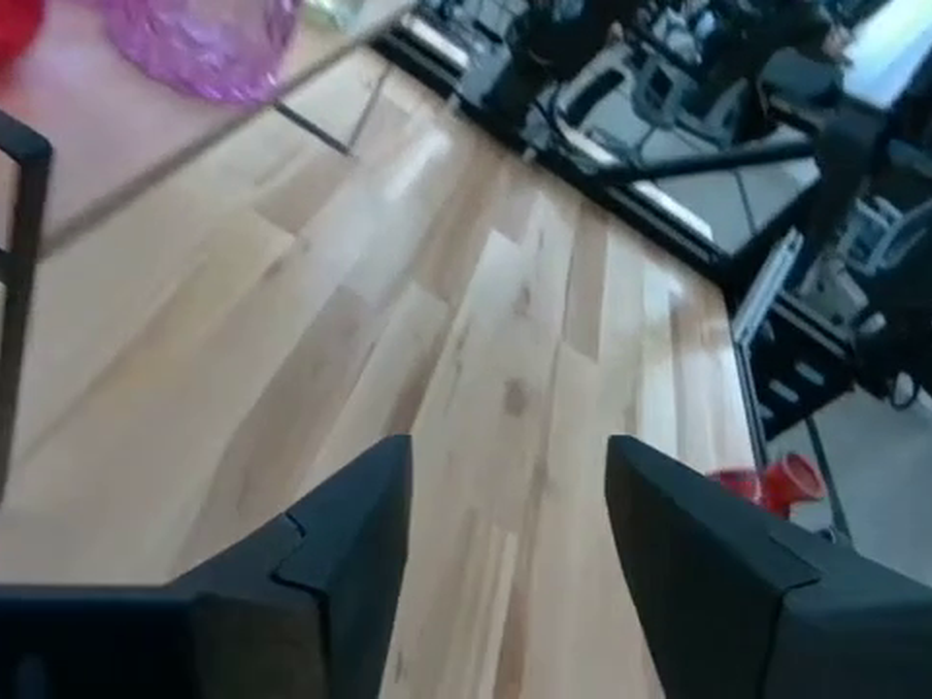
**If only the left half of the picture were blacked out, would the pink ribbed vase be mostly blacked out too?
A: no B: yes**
B

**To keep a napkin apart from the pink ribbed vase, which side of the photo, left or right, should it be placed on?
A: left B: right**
B

